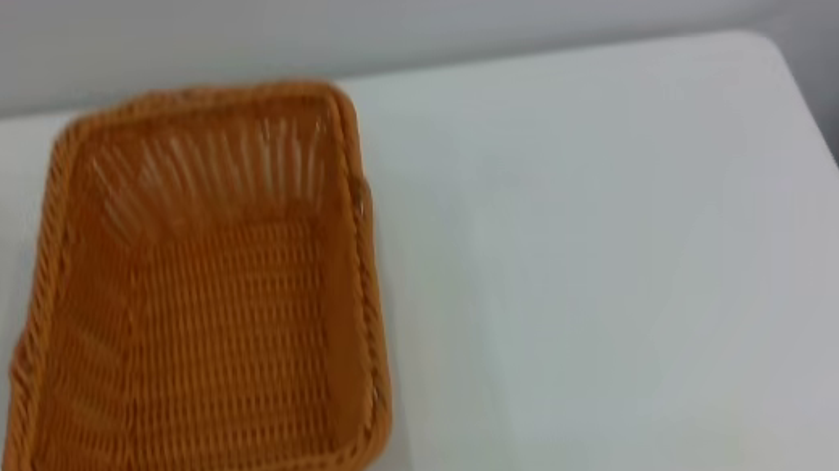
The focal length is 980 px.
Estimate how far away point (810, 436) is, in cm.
53.2
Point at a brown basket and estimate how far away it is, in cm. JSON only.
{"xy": [200, 368], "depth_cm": 60.3}
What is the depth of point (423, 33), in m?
0.742
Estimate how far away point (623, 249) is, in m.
0.624
